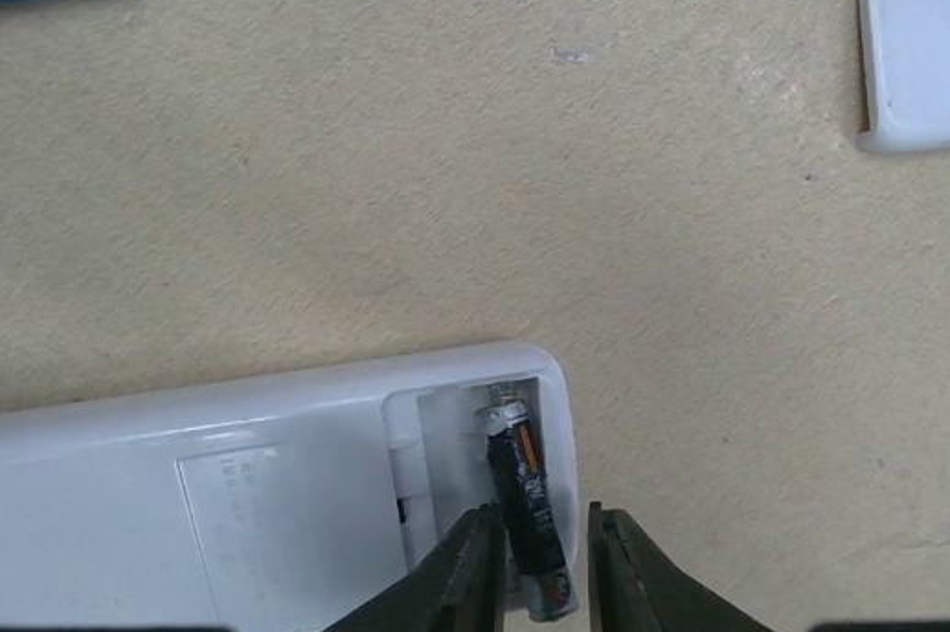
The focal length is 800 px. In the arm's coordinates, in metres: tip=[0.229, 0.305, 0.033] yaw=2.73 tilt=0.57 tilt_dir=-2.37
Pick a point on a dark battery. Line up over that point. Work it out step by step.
Dark battery: pixel (513, 458)
Spot straight below the gripper: (548, 508)
Offset right in the image ≈ -0.007 m
Offset up in the image ≈ 0.011 m
Image right, in the arm's axes = (cos(yaw), sin(yaw)) = (cos(2.73), sin(2.73)) = (-0.916, 0.400)
Image up, in the arm's axes = (-sin(yaw), cos(yaw)) = (-0.400, -0.916)
Move = offset right × image right + offset up × image up = -0.007 × (-0.916, 0.400) + 0.011 × (-0.400, -0.916) = (0.002, -0.013) m
New position = tip + move = (0.229, 0.305) + (0.002, -0.013) = (0.231, 0.292) m
Length of the move = √(0.002² + (-0.013)²) = 0.013 m
Lined up to begin with (within 0.02 m)? 0.013 < 0.02, so yes
